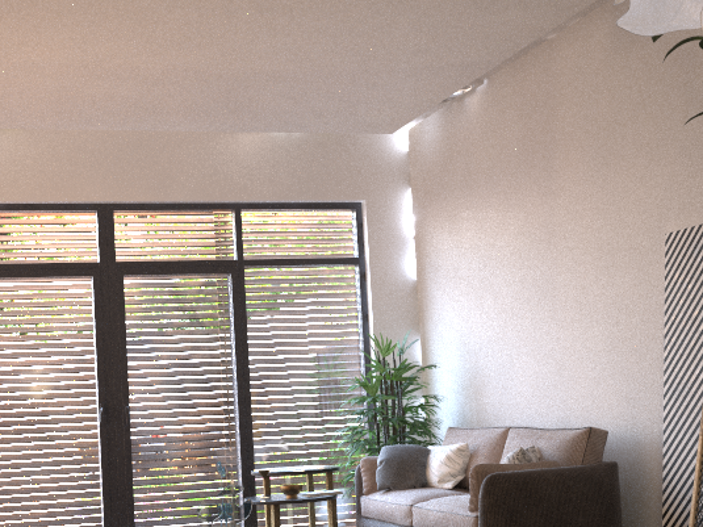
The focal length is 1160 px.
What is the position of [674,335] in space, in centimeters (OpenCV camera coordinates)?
(183, 42, 672)

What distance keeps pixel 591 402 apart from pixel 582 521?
103cm

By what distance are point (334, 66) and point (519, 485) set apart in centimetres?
310

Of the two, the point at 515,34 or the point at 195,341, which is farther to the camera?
the point at 195,341

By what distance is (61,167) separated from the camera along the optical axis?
373 inches

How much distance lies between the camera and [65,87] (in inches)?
316

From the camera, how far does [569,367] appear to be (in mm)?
7937

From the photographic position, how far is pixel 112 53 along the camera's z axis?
7.36 m

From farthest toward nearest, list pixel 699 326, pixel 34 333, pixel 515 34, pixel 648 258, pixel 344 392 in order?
pixel 344 392 → pixel 34 333 → pixel 515 34 → pixel 648 258 → pixel 699 326

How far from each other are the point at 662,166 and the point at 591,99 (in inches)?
35.9

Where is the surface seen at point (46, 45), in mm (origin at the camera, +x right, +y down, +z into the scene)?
(-1868, -1335, 7116)

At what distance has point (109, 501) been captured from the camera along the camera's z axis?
9.34 metres

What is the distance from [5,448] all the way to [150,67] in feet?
11.4

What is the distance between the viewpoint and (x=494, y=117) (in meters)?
8.96

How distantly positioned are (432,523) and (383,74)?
313 centimetres

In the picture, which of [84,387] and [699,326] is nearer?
[699,326]

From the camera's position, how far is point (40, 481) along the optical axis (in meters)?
9.25

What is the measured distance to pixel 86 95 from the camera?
8265 mm

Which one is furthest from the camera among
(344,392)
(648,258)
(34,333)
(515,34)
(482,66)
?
(344,392)

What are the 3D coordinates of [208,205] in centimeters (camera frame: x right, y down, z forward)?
(-123, -49, 996)

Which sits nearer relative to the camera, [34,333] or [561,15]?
[561,15]

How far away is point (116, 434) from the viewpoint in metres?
9.43

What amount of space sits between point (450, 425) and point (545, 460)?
8.94 ft
